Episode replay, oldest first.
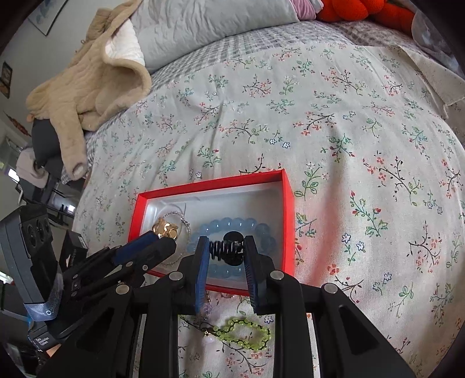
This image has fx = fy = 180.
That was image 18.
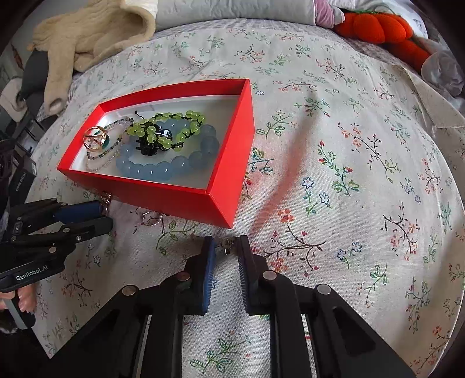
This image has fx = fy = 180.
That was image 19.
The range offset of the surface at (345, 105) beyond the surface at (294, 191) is 3.3 cm.
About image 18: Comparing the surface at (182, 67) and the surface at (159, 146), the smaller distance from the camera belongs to the surface at (159, 146).
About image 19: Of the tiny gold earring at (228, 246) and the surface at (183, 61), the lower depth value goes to the tiny gold earring at (228, 246).
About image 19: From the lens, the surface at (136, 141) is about 11.5 cm away.
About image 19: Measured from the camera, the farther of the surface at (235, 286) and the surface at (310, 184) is the surface at (310, 184).
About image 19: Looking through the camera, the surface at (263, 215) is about 12.6 cm away.
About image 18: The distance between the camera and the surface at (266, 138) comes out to 22.2 cm.
